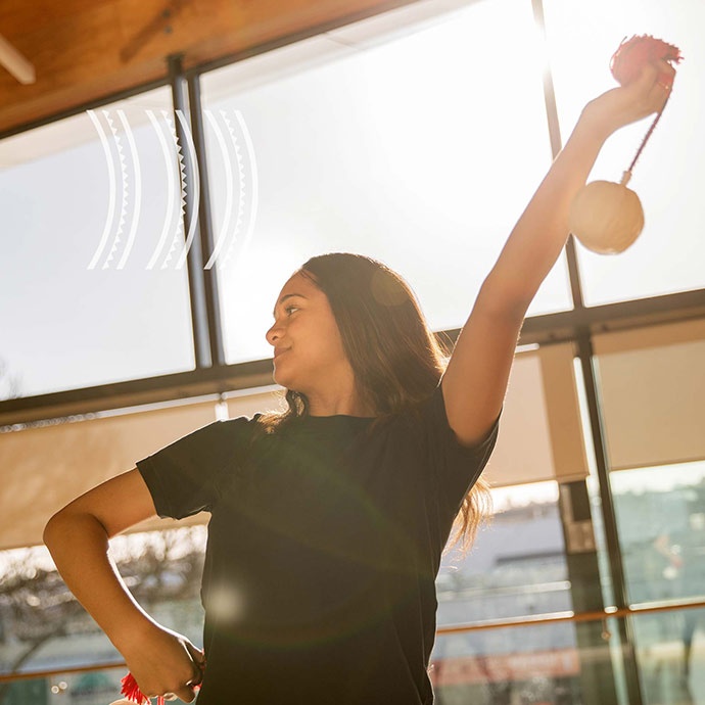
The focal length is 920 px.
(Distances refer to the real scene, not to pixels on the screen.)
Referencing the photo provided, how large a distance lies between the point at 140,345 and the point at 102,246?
565mm

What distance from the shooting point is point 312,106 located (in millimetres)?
4223

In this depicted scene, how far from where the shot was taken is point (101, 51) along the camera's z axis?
4461 millimetres

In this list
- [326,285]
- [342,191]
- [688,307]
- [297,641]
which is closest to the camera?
[297,641]

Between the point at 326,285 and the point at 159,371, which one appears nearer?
the point at 326,285

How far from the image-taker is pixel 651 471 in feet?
11.7

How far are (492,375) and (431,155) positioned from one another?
3.13 m

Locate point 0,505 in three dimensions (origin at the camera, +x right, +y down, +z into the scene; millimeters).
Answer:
(-1668, 724, 4383)

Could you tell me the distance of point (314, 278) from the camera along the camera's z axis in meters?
1.26

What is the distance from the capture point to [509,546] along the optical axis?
3.68 m

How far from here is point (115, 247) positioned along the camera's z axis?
4.50 m

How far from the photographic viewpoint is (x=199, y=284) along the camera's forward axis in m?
4.25

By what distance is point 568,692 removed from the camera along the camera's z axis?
3479 mm

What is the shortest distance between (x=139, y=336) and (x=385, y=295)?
10.8 ft

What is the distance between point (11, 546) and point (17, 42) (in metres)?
2.45

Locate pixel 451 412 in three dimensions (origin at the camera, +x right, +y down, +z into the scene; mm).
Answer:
(114, 69, 1065)

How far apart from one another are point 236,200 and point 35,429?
1.46m

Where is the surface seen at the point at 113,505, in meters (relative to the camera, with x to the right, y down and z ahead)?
(-0.29, 0.19, 1.13)

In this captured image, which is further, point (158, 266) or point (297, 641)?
point (158, 266)

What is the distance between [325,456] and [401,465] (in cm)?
9

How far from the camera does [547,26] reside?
394cm

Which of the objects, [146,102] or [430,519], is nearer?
[430,519]

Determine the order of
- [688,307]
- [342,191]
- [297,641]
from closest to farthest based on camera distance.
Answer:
[297,641]
[688,307]
[342,191]
